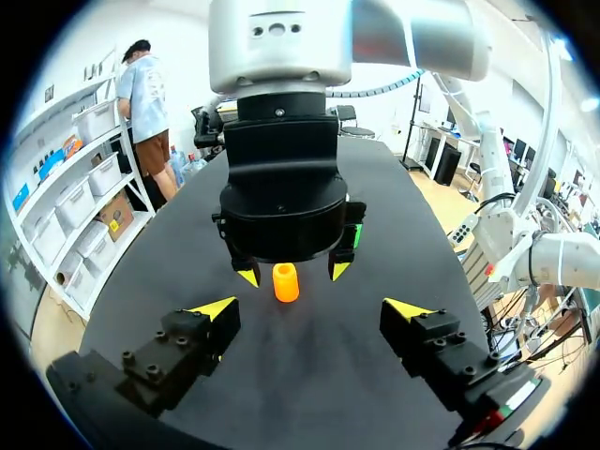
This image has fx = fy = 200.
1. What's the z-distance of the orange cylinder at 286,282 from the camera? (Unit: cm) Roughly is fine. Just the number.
23
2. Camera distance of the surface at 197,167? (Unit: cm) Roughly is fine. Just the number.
150
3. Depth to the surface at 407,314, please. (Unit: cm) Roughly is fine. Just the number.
8
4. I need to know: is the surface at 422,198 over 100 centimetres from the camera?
No
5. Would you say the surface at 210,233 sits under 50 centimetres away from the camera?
Yes
